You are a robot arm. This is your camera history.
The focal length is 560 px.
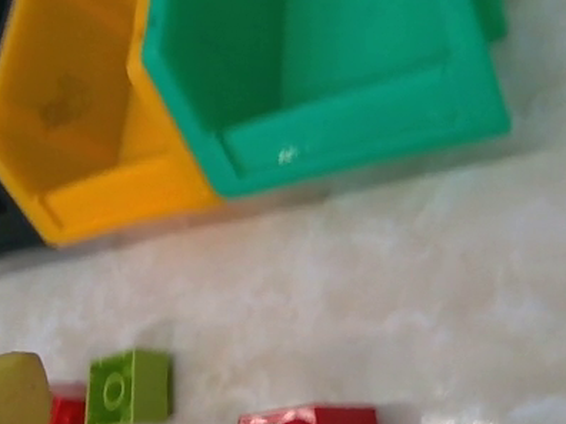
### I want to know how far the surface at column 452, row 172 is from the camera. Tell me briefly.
Its depth is about 21.1 cm.

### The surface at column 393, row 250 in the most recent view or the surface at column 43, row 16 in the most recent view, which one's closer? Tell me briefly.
That would be the surface at column 393, row 250 in the most recent view.

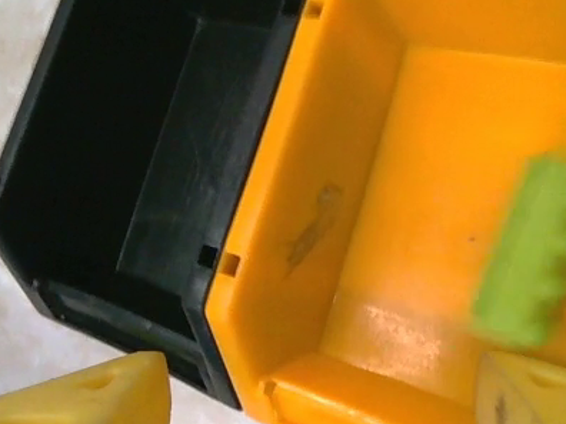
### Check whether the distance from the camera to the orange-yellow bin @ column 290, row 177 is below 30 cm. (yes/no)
yes

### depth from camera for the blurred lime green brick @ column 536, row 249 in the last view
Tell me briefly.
Its depth is about 18.5 cm.

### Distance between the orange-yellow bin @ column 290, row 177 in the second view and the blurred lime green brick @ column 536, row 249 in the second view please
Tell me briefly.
approx 8.6 cm

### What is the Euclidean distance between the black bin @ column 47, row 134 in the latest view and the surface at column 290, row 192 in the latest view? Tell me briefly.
Roughly 12.1 cm in a straight line.

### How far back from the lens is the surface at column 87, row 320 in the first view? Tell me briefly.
It's roughly 32.0 cm from the lens.

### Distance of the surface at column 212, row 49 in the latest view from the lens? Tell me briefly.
That's 29.9 cm.

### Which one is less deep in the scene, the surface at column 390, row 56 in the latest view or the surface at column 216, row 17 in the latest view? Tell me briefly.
That's the surface at column 390, row 56 in the latest view.

